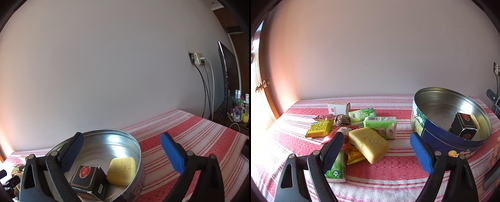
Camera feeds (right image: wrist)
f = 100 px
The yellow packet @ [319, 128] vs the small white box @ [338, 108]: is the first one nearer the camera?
Yes

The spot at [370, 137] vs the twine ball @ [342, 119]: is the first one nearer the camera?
Yes

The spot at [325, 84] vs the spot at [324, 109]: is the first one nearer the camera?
No

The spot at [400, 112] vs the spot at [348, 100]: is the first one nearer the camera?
Yes

